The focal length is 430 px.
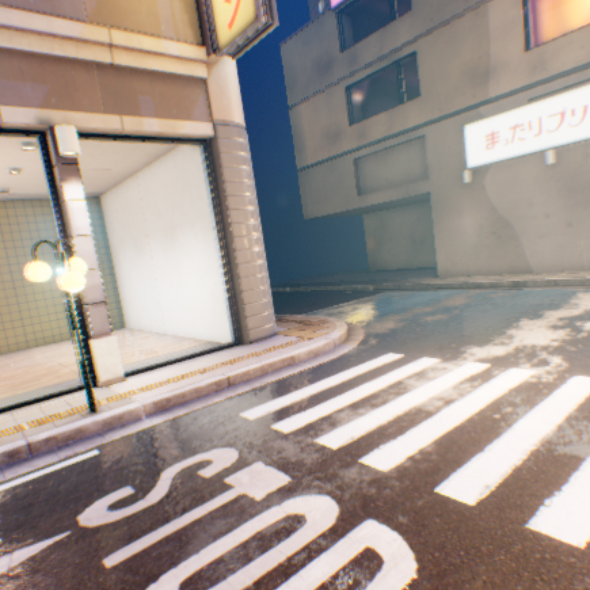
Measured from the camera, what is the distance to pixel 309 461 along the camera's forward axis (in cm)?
417

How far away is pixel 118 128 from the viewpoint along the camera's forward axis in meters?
7.61

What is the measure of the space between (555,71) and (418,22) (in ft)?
18.1

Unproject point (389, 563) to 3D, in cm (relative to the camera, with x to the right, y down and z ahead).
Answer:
(61, 172, 270)

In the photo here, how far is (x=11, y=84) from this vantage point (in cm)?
668

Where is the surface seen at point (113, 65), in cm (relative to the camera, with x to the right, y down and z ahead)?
(-304, -383, 751)

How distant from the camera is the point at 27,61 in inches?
268

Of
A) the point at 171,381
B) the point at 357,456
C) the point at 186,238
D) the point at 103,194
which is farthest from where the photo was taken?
the point at 103,194

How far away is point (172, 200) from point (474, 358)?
7.64 meters

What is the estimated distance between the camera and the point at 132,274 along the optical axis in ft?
45.2

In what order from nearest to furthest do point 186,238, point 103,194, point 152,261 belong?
point 186,238
point 152,261
point 103,194

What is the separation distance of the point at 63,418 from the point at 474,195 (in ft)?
46.8

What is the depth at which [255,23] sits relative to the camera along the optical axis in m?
7.06

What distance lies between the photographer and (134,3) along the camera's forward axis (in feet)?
25.0

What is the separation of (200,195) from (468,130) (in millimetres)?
10186

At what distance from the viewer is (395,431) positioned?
4541mm

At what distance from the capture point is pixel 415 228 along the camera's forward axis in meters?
22.6

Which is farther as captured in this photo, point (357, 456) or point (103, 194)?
point (103, 194)

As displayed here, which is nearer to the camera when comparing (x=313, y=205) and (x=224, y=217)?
(x=224, y=217)

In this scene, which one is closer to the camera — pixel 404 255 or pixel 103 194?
pixel 103 194

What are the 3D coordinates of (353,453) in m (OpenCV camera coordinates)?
(0.58, 1.57, 4.21)

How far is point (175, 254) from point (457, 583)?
32.1 feet

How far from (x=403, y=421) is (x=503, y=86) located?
43.9 feet
